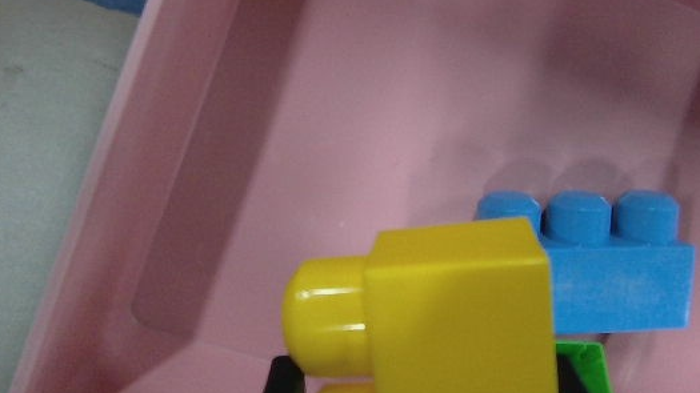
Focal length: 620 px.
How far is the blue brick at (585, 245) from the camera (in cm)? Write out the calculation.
True size ≈ 6.0 cm
Endpoints: (585, 192), (585, 332)
Apparent size = 332 − 192 = 140 px
Distance = focal length × true size / apparent size = 620 × 6.0 / 140 = 26.6 cm
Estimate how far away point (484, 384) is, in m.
0.136
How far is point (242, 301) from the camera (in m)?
0.277
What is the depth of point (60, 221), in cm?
26.3
